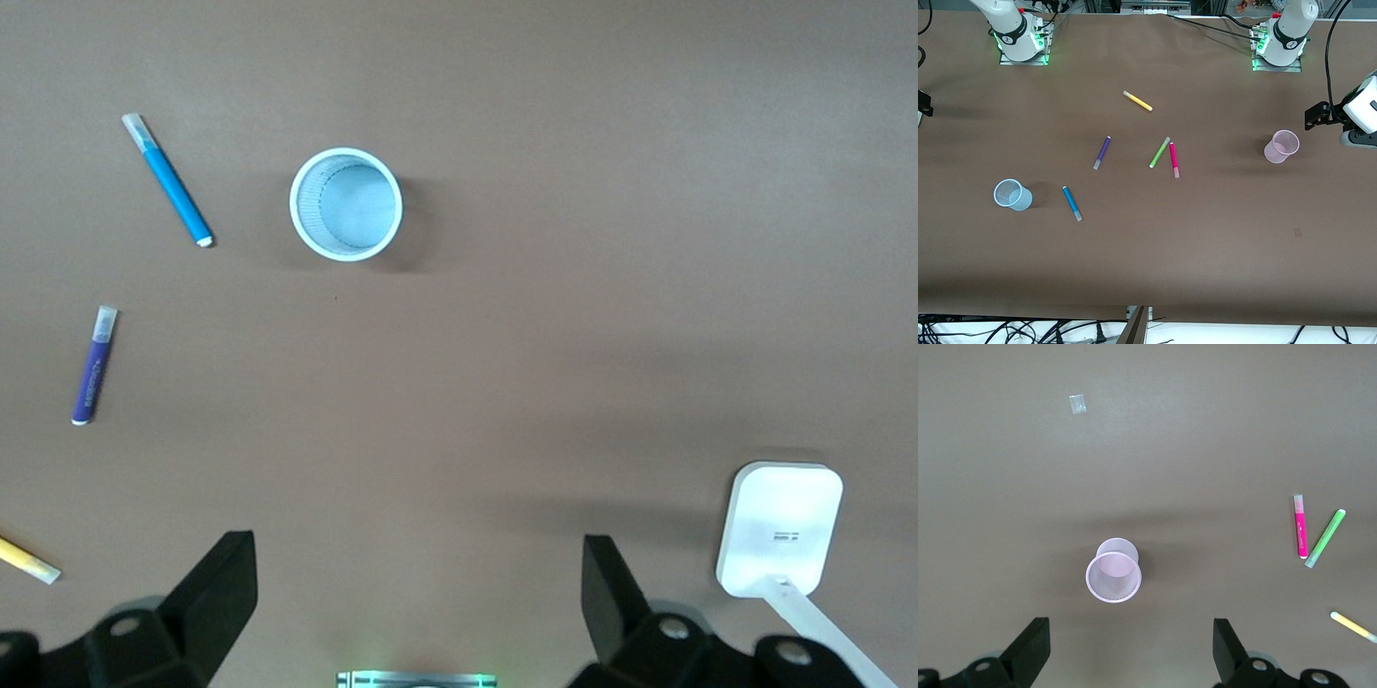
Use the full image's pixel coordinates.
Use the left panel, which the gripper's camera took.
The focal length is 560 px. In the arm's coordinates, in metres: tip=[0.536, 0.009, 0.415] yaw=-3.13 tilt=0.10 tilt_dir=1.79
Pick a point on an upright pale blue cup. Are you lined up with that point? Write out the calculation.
Upright pale blue cup: pixel (346, 202)
Going straight down, the gripper lands at: (439, 318)
Error right in the image ≈ -0.088 m
Error up in the image ≈ 0.117 m
Image right, in the arm's axes = (cos(yaw), sin(yaw)) = (cos(-3.13), sin(-3.13)) = (-1.000, -0.012)
Image up, in the arm's axes = (-sin(yaw), cos(yaw)) = (0.012, -1.000)
Move = error right × image right + error up × image up = -0.088 × (-1.000, -0.012) + 0.117 × (0.012, -1.000) = (0.089, -0.116) m
New position = tip + move = (0.536, 0.009) + (0.089, -0.116) = (0.625, -0.107) m
Length of the move = √(0.089² + (-0.116)²) = 0.146 m
Lined up (within 0.02 m)? 0.146 ≥ 0.02, so no
